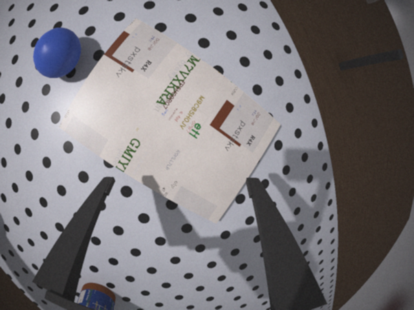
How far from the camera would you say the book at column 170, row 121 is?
Somewhere near 191 millimetres.
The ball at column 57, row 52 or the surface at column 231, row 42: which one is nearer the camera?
The closer one is the ball at column 57, row 52.
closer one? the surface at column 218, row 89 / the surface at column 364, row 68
The surface at column 218, row 89 is in front.
